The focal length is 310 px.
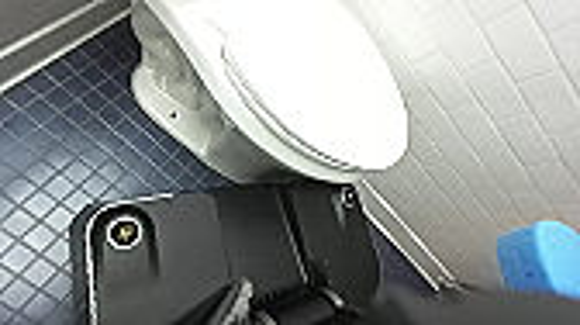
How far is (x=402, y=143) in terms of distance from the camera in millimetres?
693

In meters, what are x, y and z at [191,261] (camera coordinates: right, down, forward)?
(-0.172, 0.163, 0.562)

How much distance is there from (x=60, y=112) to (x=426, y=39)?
88.9 cm

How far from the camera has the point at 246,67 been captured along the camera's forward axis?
1.667 feet

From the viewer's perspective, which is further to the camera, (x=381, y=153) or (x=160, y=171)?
(x=160, y=171)

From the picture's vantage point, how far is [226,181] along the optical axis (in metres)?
0.94

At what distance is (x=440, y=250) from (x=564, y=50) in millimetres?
845

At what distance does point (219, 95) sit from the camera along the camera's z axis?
54.0 cm

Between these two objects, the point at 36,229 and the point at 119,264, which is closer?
the point at 119,264

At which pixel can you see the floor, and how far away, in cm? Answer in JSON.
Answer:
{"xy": [53, 164], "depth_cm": 72.9}

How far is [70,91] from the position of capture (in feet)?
2.56

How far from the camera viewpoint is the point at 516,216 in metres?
0.92

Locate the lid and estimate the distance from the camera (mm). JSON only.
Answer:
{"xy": [319, 77], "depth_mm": 594}

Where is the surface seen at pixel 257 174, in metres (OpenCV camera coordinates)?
(-0.082, 0.010, 0.882)

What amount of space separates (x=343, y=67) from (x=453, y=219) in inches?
28.74

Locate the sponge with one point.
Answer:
(543, 257)

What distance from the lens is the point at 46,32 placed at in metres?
0.70

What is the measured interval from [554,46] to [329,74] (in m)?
0.43

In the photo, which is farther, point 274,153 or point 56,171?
point 56,171

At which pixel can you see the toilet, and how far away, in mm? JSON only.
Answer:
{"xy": [177, 95], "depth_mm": 871}

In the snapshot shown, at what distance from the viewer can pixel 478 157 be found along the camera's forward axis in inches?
33.07
